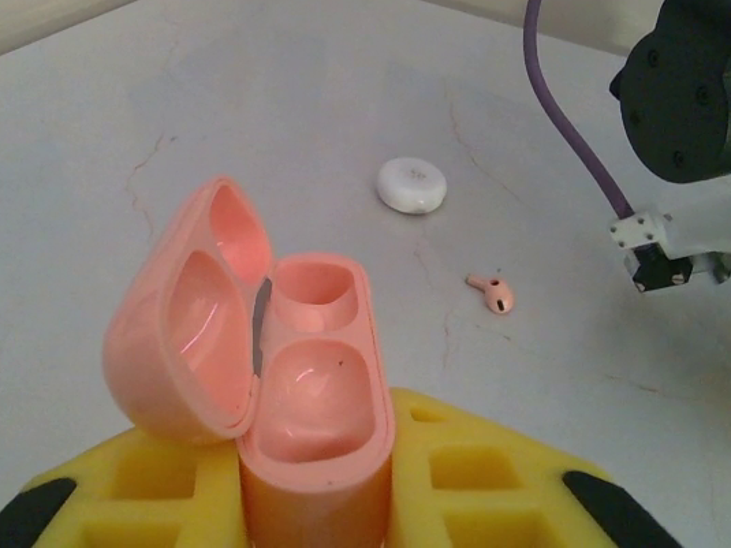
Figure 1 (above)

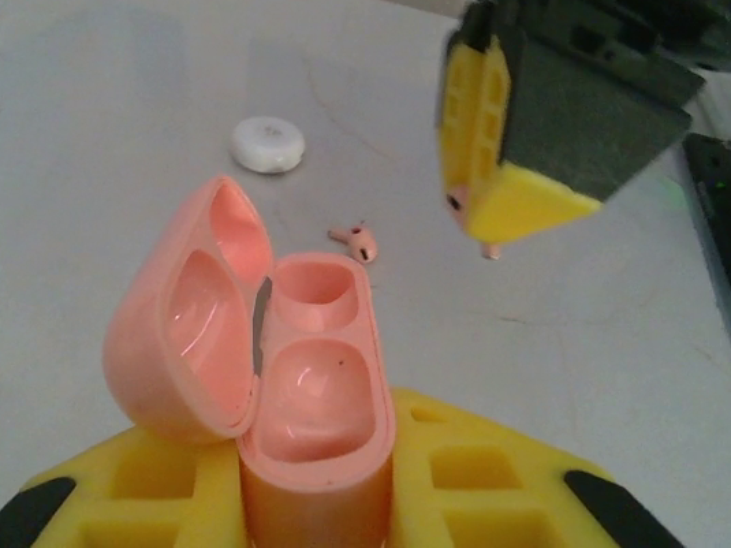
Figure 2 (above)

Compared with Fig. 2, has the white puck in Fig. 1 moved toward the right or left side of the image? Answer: right
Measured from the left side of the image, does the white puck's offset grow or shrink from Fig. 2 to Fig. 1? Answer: grow
